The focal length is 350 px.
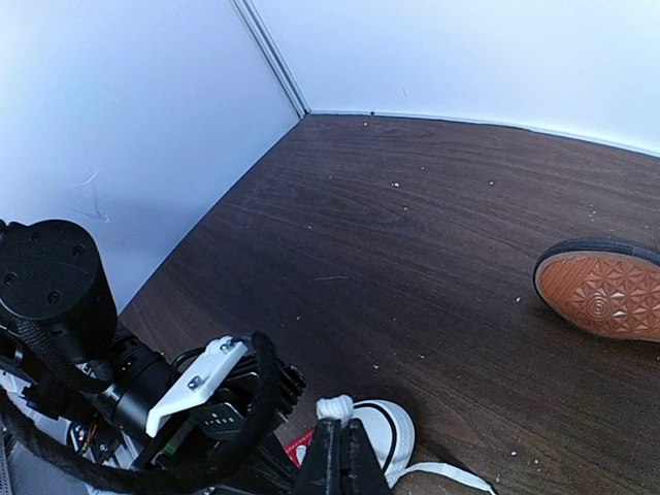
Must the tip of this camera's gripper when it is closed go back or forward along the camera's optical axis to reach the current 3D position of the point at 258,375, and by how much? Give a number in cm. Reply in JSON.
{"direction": "forward", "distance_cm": 3.4}

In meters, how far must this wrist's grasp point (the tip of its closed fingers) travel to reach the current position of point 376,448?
0.187

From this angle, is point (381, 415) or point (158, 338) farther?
point (158, 338)

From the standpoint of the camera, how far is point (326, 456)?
0.070 meters

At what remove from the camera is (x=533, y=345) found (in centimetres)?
28.1

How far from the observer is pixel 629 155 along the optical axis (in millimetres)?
356

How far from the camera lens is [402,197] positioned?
0.481 metres

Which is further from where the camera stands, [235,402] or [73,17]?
[73,17]

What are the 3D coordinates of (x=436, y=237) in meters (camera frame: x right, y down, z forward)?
(0.122, -0.009, 0.412)

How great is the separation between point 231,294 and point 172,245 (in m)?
0.297

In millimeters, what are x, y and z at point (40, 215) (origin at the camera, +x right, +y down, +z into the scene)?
(-537, -55, 478)

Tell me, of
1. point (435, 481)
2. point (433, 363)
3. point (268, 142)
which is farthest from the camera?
point (268, 142)

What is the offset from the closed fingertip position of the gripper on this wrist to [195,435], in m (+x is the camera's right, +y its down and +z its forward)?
(-0.077, 0.048, 0.066)

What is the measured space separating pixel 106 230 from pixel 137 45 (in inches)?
14.35

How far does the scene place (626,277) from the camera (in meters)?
0.212

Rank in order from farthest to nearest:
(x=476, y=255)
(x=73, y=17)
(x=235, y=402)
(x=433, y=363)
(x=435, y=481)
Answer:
(x=73, y=17) > (x=476, y=255) > (x=433, y=363) > (x=435, y=481) > (x=235, y=402)

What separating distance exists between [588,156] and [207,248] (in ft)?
2.061

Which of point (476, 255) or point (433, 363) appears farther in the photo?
point (476, 255)

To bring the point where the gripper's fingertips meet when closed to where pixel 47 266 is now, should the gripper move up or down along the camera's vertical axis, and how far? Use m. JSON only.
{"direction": "up", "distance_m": 0.045}

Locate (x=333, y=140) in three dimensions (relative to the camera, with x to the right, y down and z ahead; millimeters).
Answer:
(-4, -204, 663)

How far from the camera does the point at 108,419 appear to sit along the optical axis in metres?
0.165

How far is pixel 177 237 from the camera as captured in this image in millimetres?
702

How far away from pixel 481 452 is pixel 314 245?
33.7cm

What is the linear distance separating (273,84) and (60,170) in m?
0.517

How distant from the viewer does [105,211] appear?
57.3 cm

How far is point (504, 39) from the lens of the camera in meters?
0.402

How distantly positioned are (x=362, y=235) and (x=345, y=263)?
0.153ft
